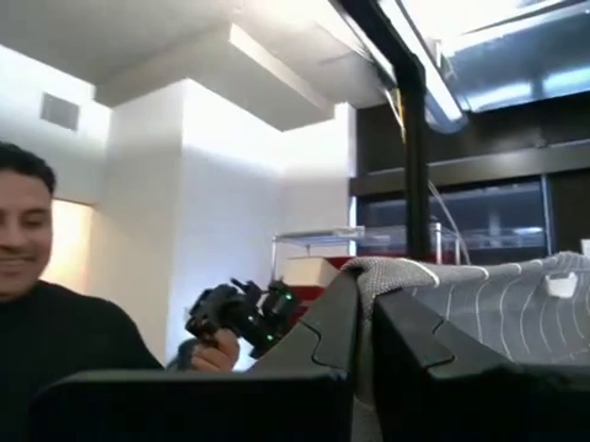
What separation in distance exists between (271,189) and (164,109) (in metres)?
1.22

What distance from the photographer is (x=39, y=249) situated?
2.060 ft

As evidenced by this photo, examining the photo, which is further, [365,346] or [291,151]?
[291,151]

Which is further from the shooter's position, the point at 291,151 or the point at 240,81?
the point at 291,151

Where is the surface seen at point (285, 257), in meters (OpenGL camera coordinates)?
(-0.074, -0.327, -3.609)

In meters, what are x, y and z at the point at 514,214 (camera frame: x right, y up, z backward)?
(1.866, 0.058, -3.227)

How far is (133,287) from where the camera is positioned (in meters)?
3.40

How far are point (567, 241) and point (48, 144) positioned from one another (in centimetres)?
448.3

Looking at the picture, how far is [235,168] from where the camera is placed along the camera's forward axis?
12.350 feet

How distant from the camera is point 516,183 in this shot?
127.90 inches

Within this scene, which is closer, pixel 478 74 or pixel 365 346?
pixel 365 346

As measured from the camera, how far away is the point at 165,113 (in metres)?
3.54

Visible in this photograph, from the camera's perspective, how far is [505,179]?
3.26 m

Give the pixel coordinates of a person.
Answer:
(21, 325)

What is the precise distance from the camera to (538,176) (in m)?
3.12

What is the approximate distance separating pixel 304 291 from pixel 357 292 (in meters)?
2.92

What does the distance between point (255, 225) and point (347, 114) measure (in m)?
1.44

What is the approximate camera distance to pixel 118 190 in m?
3.71
